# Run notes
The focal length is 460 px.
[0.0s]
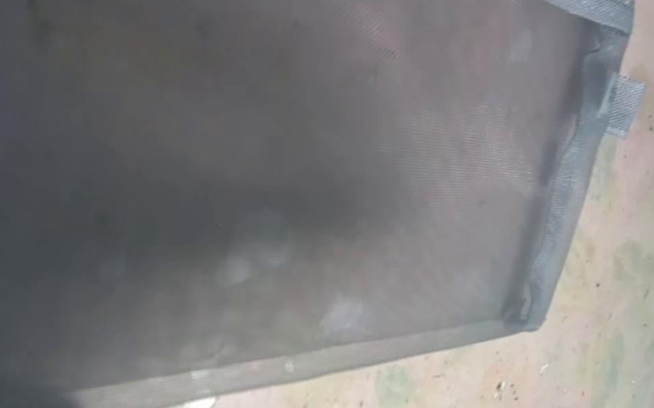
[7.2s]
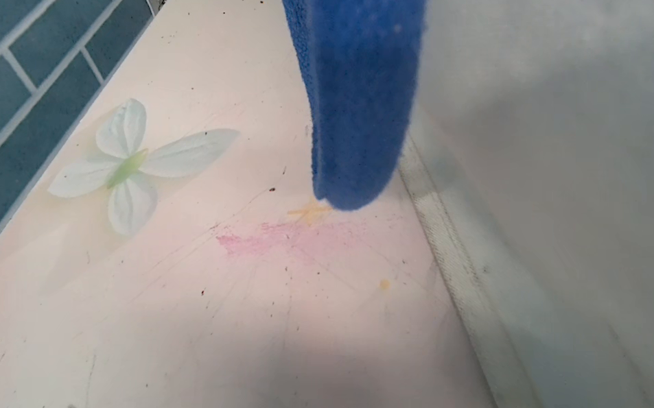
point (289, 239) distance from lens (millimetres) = 227
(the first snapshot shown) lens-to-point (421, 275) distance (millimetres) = 142
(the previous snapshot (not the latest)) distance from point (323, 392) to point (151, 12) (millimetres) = 103
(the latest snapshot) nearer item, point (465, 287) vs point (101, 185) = point (465, 287)
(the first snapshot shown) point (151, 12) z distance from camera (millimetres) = 78
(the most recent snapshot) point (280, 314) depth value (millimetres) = 206
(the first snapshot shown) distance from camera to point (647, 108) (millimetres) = 192
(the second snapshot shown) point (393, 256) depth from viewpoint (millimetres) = 212
